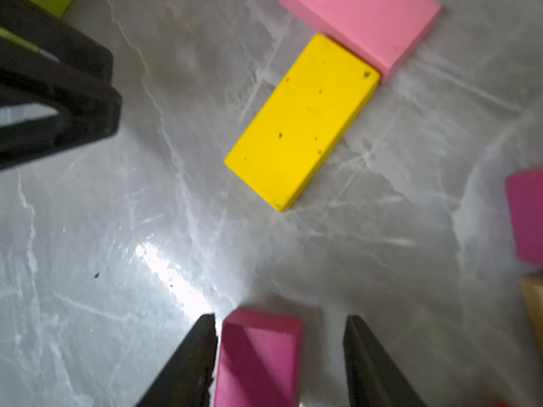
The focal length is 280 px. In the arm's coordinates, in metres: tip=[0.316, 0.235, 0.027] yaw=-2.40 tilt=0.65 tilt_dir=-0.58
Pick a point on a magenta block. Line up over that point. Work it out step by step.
Magenta block: pixel (259, 359)
Going straight down, the gripper lands at: (284, 327)
Gap right in the picture ≈ -0.009 m
Gap up in the picture ≈ -0.010 m
Picture right, in the arm's axes = (cos(yaw), sin(yaw)) = (cos(-2.40), sin(-2.40)) = (-0.737, -0.675)
Picture up, in the arm's axes = (-sin(yaw), cos(yaw)) = (0.675, -0.737)
Move = gap right · picture right + gap up · picture up = -0.009 · (-0.737, -0.675) + (-0.010) · (0.675, -0.737) = (0.000, 0.013) m
Goal = tip + move = (0.316, 0.235) + (0.000, 0.013) = (0.316, 0.248) m
Length of the move = √(0.000² + 0.013²) = 0.013 m
Already lined up (within 0.02 m)? 0.013 < 0.02, so yes
